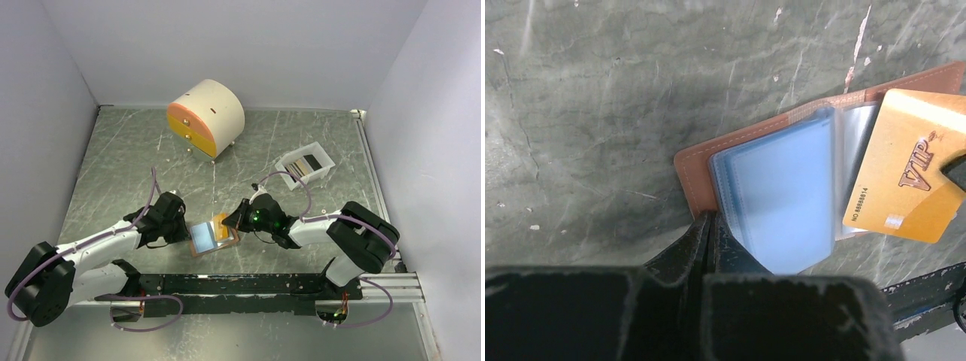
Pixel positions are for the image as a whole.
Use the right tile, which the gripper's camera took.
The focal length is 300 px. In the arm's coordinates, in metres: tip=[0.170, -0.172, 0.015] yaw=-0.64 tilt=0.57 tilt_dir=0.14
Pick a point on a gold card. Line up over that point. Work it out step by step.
Gold card: at (902, 177)
Spot straight below the gripper: (720, 210)
Error right in the image ≈ 0.091 m
Error up in the image ≈ 0.015 m
Image right, in the arm's axes = (cos(yaw), sin(yaw)) = (cos(-0.64), sin(-0.64)) = (0.802, -0.597)
Image up, in the arm's axes = (-sin(yaw), cos(yaw)) = (0.597, 0.802)
Move = error right × image right + error up × image up = 0.091 × (0.802, -0.597) + 0.015 × (0.597, 0.802) = (0.082, -0.042) m
New position = tip + move = (0.170, -0.172) + (0.082, -0.042) = (0.252, -0.214) m
Distance to move = √(0.082² + (-0.042)²) = 0.092 m
Lined up to begin with (within 0.02 m)? 0.092 ≥ 0.02, so no
